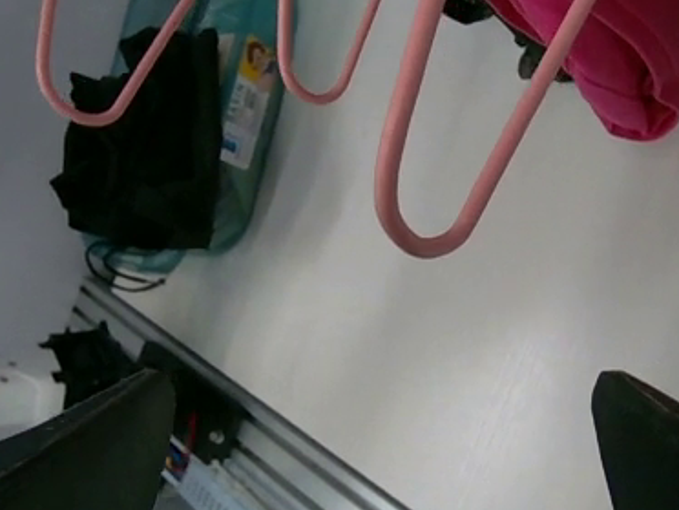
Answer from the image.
What's the camera's distance to the spot at x=455, y=333? Use a full sentence. The estimated depth of the spot at x=455, y=333 from the camera is 54.7 centimetres.
What's the depth to the spot at x=579, y=403? Use a full sentence. The spot at x=579, y=403 appears at a camera distance of 46.3 centimetres.
Can you tell me whether the spot at x=601, y=490 or the spot at x=137, y=57 is closer to the camera? Use a full sentence. When the spot at x=601, y=490 and the spot at x=137, y=57 are compared by distance to the camera, the closer is the spot at x=601, y=490.
please estimate depth for the spot at x=524, y=317
Use a full sentence. The distance from the camera to the spot at x=524, y=317 is 50.7 centimetres.
please estimate depth for the spot at x=544, y=180
Use a full sentence. Relative to the camera, the spot at x=544, y=180 sits at a depth of 52.0 centimetres.
What is the depth value of the spot at x=167, y=381? Use a full sentence. From the lens, the spot at x=167, y=381 is about 15.0 centimetres away.
